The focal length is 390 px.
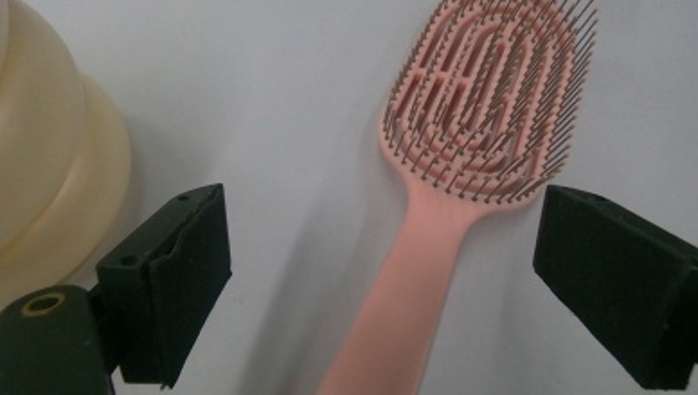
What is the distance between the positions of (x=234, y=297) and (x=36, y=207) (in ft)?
0.22

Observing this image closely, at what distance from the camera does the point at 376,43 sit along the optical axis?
0.630 feet

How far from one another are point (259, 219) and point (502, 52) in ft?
0.42

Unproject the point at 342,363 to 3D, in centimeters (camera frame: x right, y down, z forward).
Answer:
(-0.2, 5.0, 11.8)

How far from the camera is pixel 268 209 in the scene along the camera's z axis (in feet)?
0.52

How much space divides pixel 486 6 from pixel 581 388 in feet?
0.53

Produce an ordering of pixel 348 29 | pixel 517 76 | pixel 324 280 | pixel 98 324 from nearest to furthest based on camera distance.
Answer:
pixel 98 324 → pixel 324 280 → pixel 517 76 → pixel 348 29

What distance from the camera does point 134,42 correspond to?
188 mm

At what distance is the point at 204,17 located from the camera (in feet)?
0.64

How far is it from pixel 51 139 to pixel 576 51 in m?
0.22

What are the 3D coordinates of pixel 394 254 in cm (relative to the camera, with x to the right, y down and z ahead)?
(1.5, 1.9, 13.2)

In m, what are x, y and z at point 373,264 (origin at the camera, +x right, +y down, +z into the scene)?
(0.009, 0.026, 0.152)

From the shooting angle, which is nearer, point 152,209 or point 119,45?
point 152,209

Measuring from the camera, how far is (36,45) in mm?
109

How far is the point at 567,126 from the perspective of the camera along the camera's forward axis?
17.8 cm

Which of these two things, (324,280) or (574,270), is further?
(324,280)

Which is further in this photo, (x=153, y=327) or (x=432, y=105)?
(x=432, y=105)

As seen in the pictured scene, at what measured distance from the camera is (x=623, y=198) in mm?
166

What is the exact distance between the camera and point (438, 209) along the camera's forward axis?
141 mm

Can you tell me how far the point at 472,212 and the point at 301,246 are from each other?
66mm

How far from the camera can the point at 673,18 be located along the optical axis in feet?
0.67

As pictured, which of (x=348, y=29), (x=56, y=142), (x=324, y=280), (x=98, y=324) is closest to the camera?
(x=98, y=324)

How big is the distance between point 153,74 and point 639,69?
23.4cm
